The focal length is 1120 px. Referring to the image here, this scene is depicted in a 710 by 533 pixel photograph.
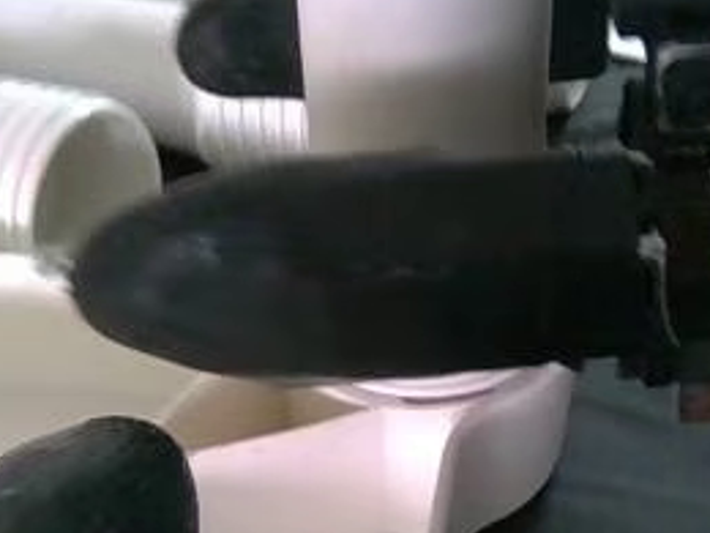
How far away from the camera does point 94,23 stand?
0.299 meters

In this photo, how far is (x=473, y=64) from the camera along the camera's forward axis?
0.145m

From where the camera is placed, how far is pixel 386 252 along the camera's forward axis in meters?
0.117

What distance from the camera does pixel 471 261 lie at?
11.7 centimetres

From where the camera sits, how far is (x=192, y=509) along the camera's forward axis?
101 mm

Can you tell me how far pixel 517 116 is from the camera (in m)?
0.152

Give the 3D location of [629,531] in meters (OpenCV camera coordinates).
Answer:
(0.056, 0.054, 0.218)

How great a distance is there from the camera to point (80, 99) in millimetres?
233

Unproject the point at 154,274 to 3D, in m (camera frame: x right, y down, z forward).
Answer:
(-0.022, 0.001, 0.123)

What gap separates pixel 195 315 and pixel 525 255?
36 millimetres

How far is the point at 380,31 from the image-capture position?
0.472ft

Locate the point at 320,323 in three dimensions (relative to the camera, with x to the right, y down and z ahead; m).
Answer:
(-0.004, 0.006, 0.120)

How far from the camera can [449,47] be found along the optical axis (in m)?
0.143

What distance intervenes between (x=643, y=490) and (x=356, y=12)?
0.421 ft
